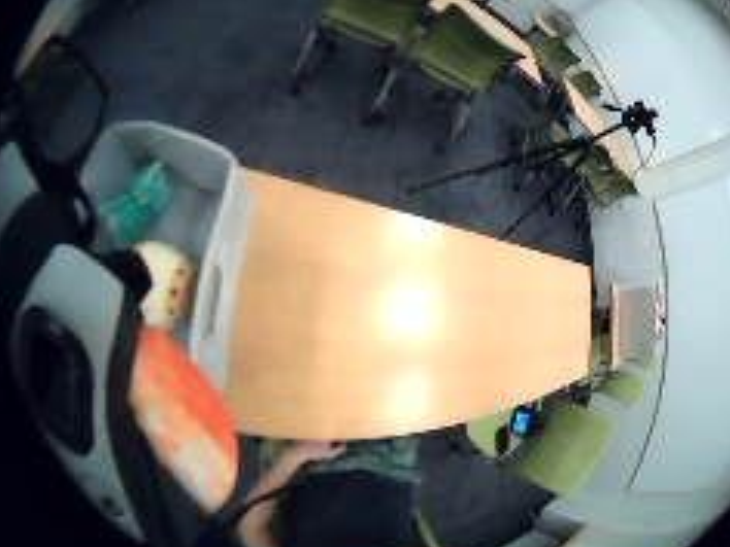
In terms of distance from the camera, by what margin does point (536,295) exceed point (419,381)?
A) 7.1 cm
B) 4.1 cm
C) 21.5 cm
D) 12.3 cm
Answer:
D
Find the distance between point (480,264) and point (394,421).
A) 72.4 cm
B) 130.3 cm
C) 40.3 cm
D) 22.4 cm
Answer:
C
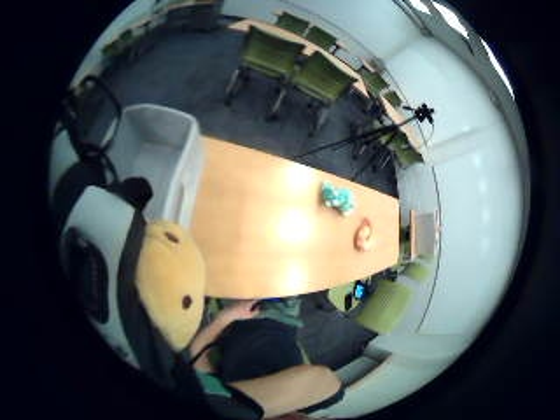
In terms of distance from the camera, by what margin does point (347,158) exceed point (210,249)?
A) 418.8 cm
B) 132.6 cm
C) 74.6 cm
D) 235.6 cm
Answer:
B
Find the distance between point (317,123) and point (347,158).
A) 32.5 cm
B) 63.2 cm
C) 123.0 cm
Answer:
B
